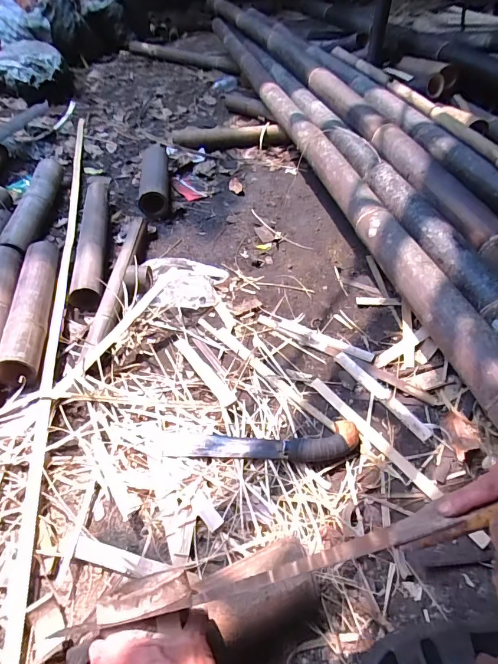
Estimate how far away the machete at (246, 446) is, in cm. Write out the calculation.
Opposite edges: (163, 455), (360, 438)
Actual span ≈ 32.2 cm
Apparent span = √((360 − 163)² + (455 − 438)²) = 198 px
Focal length ≈ 390 px
Distance from the camera = focal length × actual span ÷ apparent span = 390 × 32.2 ÷ 198 = 63.4 cm
